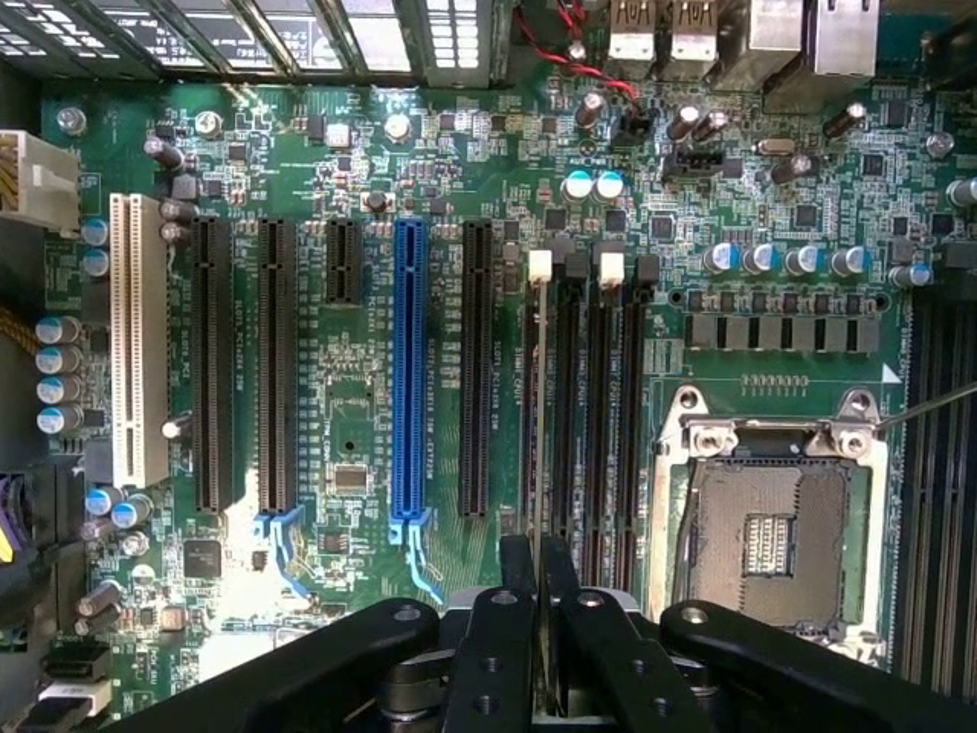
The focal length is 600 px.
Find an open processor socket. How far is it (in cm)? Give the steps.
Position in the image: (764, 535)
Opposite edges: (648, 521), (885, 525)
Span in pixels = sqrt((885 - 648)^2 + (525 - 521)^2) = 237 px
Actual span: about 7.8 cm
Distance from the camera = focal length * actual span / span in pixels = 600 * 7.8 / 237 = 19.7 cm
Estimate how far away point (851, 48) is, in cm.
15.7
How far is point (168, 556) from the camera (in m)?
0.192
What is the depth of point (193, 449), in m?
0.180
